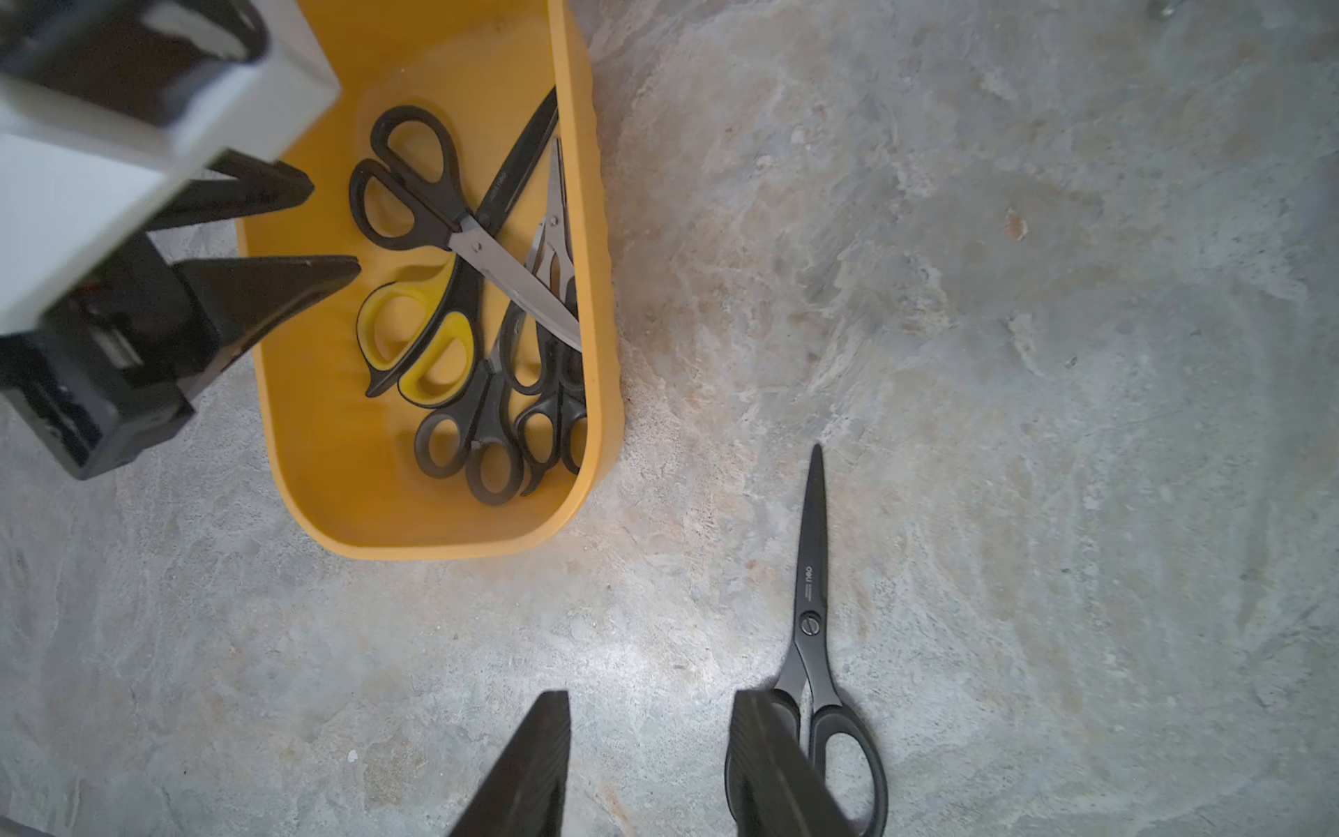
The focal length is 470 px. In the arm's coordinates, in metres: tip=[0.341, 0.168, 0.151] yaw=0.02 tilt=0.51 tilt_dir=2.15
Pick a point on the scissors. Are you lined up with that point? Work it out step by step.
Scissors: pixel (834, 719)
Going straight down, the gripper lands at: (734, 542)
Error right in the image ≈ 0.047 m
Error up in the image ≈ -0.070 m
Image right, in the arm's axes = (cos(yaw), sin(yaw)) = (cos(0.02), sin(0.02)) = (1.000, 0.020)
Image up, in the arm's axes = (-sin(yaw), cos(yaw)) = (-0.020, 1.000)
Move = error right × image right + error up × image up = 0.047 × (1.000, 0.020) + (-0.070) × (-0.020, 1.000) = (0.048, -0.069) m
Goal = tip + move = (0.341, 0.168) + (0.048, -0.069) = (0.389, 0.099) m
Length of the move = √(0.048² + (-0.069)²) = 0.084 m
Lined up (within 0.02 m)? 0.084 ≥ 0.02, so no
